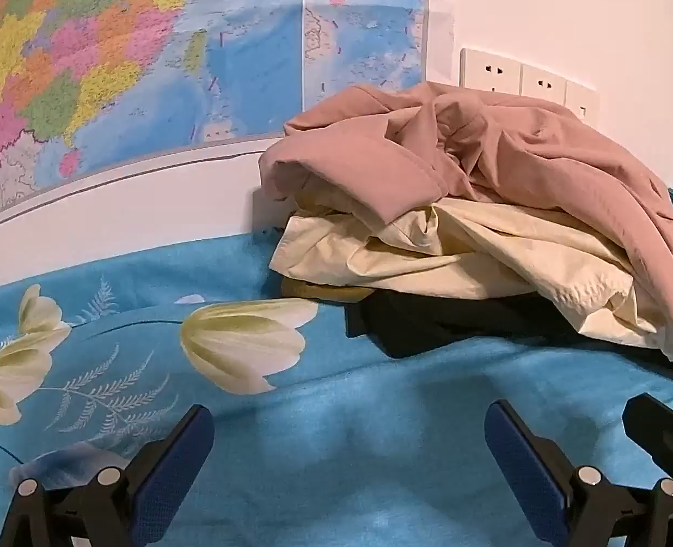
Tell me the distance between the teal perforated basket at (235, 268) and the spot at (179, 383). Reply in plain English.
I can't spot any teal perforated basket.
I'd like to know the distance between the pink garment at (510, 155) and the spot at (246, 394). Reply in plain English.
From the pink garment at (510, 155) to the spot at (246, 394) it is 29.7 centimetres.
What's the range from the camera to the spot at (378, 187)? Reply in plain English.
The camera is separated from the spot at (378, 187) by 21.8 centimetres.
Please compute the straight-line distance between the spot at (239, 544) and the black garment at (434, 323). Reply in plain English.
In the real scene, the spot at (239, 544) and the black garment at (434, 323) are separated by 22.0 centimetres, point to point.
Going by depth from the camera, is the blue flowered sheet at (336, 481) the nearer one relative to the spot at (332, 55)? Yes or no?
Yes
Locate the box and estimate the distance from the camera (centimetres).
I can't find the box in this picture.
Find a cream garment. Give the pixel, then the depth in centimetres.
(483, 258), 24.6 centimetres
